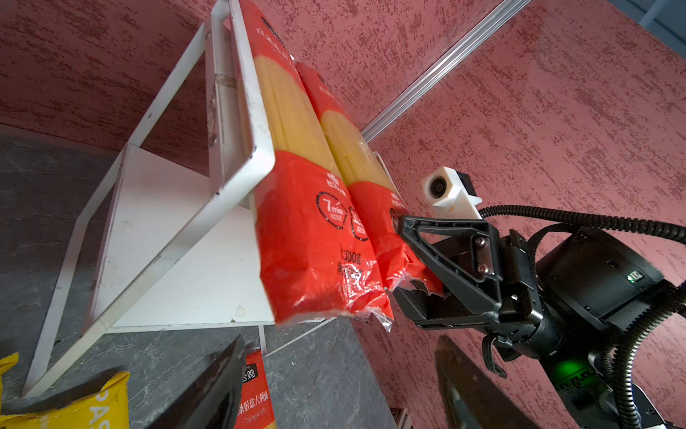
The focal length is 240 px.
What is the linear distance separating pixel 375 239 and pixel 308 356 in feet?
1.585

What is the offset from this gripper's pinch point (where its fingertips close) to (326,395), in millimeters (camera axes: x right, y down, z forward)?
(-30, 318, 422)

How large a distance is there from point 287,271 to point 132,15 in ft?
1.380

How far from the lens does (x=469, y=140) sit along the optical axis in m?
0.669

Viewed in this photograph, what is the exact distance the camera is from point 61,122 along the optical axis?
37.6 cm

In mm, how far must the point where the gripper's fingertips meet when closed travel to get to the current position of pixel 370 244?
60

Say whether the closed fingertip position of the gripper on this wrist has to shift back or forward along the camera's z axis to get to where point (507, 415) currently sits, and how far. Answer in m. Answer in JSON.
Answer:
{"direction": "back", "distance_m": 0.036}

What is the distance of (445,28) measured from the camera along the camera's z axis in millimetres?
597

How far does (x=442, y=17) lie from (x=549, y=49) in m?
0.289

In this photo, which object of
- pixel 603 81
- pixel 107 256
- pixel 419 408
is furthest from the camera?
pixel 419 408

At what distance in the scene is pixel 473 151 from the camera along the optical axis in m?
0.662

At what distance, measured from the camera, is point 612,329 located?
177mm

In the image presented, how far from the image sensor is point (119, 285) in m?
0.203

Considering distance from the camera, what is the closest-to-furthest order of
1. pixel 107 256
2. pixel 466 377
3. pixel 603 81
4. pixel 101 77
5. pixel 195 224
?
pixel 466 377 < pixel 195 224 < pixel 107 256 < pixel 101 77 < pixel 603 81

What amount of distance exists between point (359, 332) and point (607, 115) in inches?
32.31

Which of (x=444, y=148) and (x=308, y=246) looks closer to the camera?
(x=308, y=246)

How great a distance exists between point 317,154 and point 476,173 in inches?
25.34

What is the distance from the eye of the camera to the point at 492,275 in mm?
161

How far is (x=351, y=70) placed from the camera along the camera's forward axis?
1.832ft

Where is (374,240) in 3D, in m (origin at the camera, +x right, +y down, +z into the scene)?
(0.022, 0.017, 0.155)

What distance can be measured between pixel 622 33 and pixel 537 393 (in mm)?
790

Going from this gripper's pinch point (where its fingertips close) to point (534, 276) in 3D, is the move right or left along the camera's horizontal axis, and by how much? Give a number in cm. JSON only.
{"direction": "right", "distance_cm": 13.5}

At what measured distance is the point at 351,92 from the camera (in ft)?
2.034

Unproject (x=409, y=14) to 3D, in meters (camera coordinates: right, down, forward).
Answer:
(0.146, -0.394, 0.510)

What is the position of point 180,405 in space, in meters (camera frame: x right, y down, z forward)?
(-0.043, 0.048, 0.064)

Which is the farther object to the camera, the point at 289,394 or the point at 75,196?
the point at 289,394

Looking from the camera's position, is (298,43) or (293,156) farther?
(298,43)
